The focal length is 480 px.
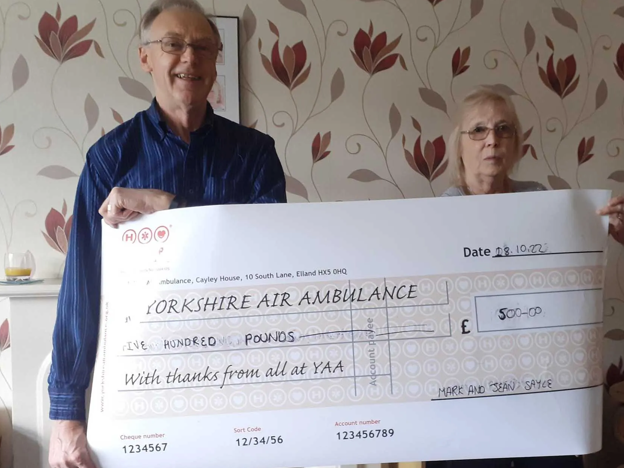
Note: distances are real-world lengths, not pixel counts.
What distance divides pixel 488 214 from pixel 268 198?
456 millimetres

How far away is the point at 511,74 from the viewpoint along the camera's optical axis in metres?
1.75

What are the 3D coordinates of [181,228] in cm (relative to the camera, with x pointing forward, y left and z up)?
(90, 24, 1)

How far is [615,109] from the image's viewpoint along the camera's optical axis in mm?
1817

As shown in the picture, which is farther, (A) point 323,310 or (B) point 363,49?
(B) point 363,49

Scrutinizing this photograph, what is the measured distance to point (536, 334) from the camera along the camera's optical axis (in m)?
0.91

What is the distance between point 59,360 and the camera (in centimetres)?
93

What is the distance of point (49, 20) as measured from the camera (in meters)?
1.55

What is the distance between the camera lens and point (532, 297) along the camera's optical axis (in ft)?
3.00

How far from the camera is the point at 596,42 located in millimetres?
1800

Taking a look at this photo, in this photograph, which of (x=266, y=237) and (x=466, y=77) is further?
(x=466, y=77)

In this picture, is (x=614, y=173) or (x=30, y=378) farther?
(x=614, y=173)

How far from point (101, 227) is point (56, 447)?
17.0 inches

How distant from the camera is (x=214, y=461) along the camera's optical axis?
35.2 inches

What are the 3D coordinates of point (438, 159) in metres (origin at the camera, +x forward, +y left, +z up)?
(1.72, -0.46, 0.27)

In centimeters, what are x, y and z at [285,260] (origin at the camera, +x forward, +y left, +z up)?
(91, 5, -5)

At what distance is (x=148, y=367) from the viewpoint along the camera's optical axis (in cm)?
89

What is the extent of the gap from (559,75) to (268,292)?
1505mm

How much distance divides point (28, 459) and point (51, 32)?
133 centimetres

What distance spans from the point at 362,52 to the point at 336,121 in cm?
26

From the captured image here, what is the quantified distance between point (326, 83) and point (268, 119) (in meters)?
0.24

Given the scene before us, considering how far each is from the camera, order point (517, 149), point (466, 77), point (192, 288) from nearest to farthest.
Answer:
point (192, 288) → point (517, 149) → point (466, 77)

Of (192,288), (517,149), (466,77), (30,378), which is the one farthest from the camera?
(466,77)
